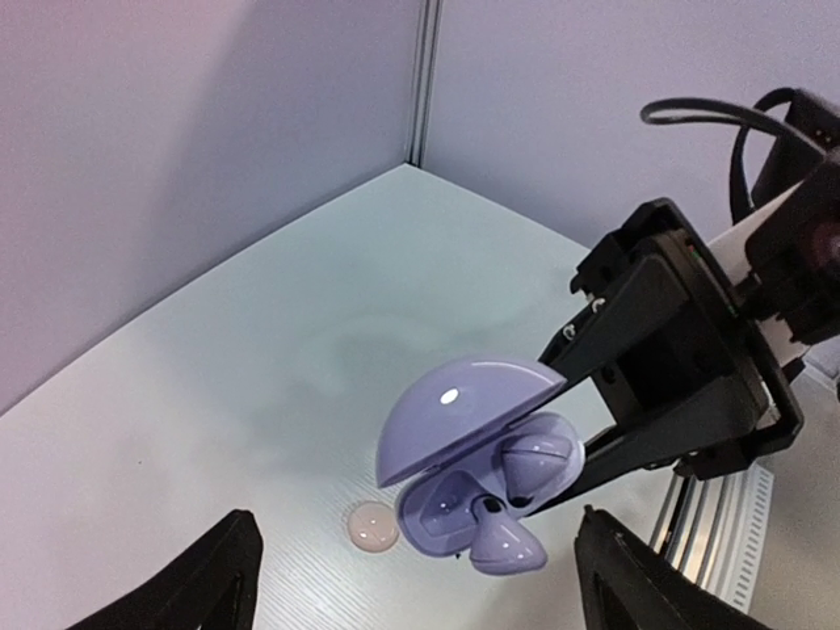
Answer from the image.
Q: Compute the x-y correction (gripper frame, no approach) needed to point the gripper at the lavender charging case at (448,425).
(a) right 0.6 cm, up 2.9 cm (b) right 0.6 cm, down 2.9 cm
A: a
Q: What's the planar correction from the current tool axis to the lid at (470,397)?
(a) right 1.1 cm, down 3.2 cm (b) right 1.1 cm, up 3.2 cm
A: b
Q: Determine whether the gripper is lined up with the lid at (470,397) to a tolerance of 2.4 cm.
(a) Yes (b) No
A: b
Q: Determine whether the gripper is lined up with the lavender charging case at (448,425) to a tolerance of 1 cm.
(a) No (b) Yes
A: a
